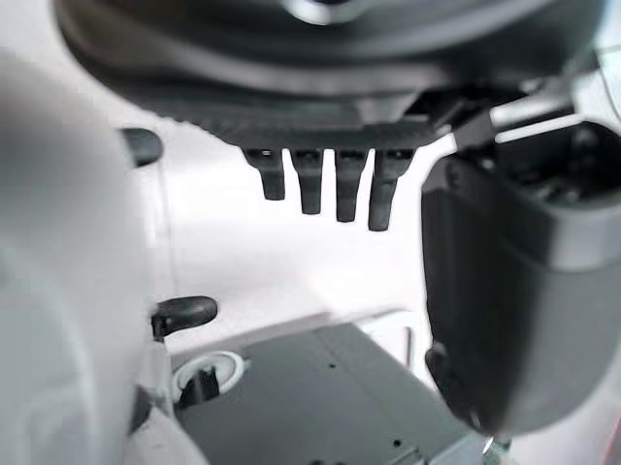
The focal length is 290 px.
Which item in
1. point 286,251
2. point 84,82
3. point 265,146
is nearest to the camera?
point 265,146

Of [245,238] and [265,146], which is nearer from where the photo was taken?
[265,146]

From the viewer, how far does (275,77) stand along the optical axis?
0.050m

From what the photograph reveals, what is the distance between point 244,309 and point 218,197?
0.823 ft

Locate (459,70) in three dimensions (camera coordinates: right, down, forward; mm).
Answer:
(21, -27, 47)

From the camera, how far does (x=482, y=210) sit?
0.226ft

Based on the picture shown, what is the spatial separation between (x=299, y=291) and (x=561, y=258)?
66.7 cm

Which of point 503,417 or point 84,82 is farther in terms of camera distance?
point 84,82

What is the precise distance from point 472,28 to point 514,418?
0.113 metres

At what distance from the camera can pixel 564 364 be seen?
86 mm

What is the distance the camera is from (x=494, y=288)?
0.080 m

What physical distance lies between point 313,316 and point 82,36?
73.2 centimetres

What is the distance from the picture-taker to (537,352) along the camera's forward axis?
0.083 metres

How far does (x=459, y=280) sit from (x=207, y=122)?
0.079 meters

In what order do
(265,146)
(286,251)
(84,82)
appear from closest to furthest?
(265,146)
(84,82)
(286,251)

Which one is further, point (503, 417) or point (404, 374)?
point (404, 374)

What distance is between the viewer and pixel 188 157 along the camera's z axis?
54.0 centimetres

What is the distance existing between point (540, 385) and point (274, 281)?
61.0 cm

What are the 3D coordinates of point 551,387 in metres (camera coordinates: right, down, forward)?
(0.070, 0.045, 0.091)

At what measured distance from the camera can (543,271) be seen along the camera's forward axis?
0.065m

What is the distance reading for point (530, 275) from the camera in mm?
68

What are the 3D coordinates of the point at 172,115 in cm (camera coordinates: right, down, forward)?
(-3.2, -2.7, 6.3)

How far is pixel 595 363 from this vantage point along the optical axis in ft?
0.294
